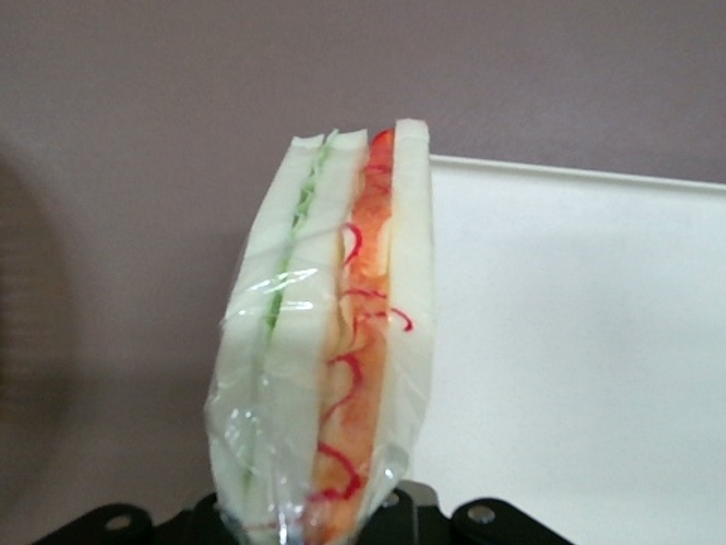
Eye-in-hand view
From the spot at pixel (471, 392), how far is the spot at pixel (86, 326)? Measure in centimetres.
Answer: It's about 23.7cm.
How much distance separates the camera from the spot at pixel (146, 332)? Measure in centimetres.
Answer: About 36.2cm.
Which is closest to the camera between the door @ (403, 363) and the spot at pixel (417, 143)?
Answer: I'd need a view that shows the door, and this one doesn't.
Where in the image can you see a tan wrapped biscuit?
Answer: I don't see a tan wrapped biscuit.
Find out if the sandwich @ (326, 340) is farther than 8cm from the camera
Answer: yes
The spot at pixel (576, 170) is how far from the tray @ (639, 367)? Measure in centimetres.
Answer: It's about 12.9cm.
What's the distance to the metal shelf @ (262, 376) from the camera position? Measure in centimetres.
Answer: I can't find the metal shelf in this picture.
